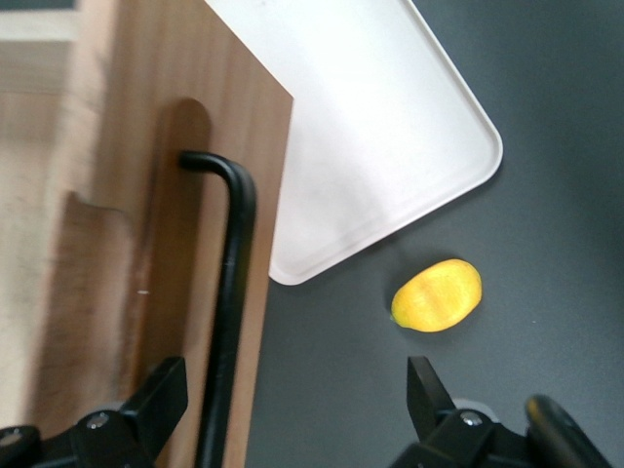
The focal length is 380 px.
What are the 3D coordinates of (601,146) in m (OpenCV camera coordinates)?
(0.249, -0.077, 0.325)

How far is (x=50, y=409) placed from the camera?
117 millimetres

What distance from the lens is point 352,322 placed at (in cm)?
39.1

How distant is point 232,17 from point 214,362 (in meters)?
0.45

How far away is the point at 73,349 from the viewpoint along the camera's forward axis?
4.85 inches

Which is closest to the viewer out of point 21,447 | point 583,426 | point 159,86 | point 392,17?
point 21,447

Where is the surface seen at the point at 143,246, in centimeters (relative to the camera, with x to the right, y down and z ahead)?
(-6.5, 0.4, 14.2)

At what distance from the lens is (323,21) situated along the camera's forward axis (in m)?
0.41

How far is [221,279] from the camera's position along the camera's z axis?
5.41 inches

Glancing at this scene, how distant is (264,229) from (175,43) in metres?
0.12

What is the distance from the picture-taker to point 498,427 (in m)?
0.10

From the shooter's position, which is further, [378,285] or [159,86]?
[378,285]

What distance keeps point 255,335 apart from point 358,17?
349 millimetres

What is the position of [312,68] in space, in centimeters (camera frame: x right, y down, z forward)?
(-0.5, -18.3, 41.3)

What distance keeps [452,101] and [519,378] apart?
0.27 m

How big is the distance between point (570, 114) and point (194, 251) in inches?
13.65

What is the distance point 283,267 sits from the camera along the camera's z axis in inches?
16.43

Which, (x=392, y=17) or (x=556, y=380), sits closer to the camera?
(x=556, y=380)

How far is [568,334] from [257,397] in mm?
319

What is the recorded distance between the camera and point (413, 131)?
37.5cm

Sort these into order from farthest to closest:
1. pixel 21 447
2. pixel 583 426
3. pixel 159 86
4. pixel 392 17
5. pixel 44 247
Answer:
pixel 392 17 > pixel 583 426 > pixel 159 86 > pixel 44 247 > pixel 21 447

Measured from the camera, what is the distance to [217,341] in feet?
0.44

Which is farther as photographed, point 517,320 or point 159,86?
point 517,320
